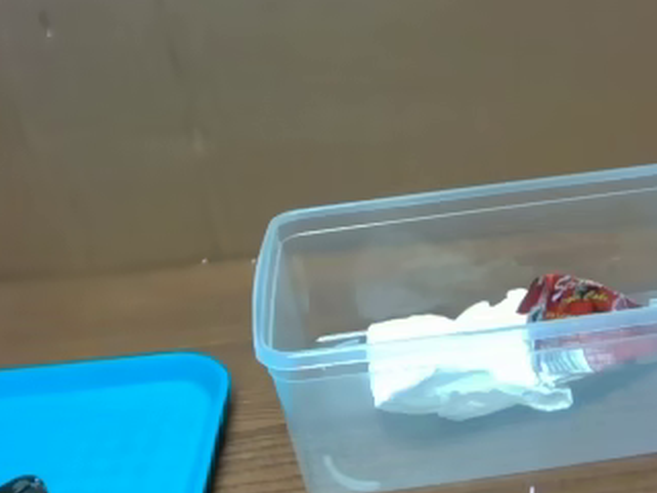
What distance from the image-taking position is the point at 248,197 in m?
0.628

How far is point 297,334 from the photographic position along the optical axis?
44.9 cm

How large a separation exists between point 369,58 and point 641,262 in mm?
276

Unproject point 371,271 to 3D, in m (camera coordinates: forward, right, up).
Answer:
(0.473, 0.031, -0.018)

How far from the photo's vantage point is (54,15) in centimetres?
56.8

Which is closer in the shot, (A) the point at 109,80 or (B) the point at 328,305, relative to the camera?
(B) the point at 328,305

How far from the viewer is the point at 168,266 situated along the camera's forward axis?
657 millimetres

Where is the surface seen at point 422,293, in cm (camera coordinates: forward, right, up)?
(48.6, 7.0, -3.5)

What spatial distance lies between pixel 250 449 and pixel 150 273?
304 millimetres

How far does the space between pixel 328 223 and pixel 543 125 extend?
0.814 feet

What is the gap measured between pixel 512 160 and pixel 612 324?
0.332 metres

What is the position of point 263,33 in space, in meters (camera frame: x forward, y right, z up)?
(0.565, -0.054, 0.177)

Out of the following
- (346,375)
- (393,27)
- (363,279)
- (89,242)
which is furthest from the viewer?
(89,242)

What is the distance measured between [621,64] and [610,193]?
0.166m

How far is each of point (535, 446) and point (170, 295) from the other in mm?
369

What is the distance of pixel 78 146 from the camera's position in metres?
0.617

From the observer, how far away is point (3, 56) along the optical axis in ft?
1.920

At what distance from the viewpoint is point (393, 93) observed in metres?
0.580

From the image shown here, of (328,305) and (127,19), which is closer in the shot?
(328,305)

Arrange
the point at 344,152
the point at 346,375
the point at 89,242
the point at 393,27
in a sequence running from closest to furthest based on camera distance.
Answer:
1. the point at 346,375
2. the point at 393,27
3. the point at 344,152
4. the point at 89,242

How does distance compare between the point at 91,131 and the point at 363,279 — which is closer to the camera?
the point at 363,279

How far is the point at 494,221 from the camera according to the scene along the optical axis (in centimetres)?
46.2

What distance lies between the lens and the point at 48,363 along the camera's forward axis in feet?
1.707
